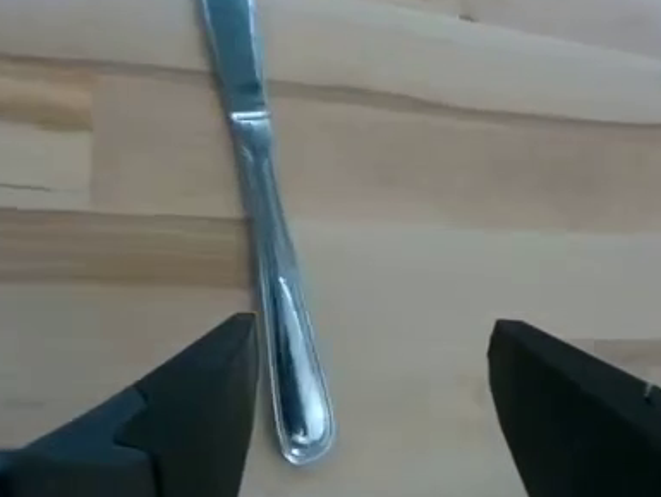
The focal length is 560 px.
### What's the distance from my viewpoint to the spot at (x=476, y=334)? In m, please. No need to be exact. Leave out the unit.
0.21

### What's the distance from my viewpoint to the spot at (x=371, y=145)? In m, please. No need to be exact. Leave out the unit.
0.20

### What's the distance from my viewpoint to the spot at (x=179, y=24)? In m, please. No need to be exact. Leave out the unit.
0.18

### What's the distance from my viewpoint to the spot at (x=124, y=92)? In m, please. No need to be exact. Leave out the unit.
0.17

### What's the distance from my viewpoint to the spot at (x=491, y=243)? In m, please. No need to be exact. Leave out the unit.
0.22

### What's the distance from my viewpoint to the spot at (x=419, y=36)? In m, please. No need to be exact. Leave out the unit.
0.22

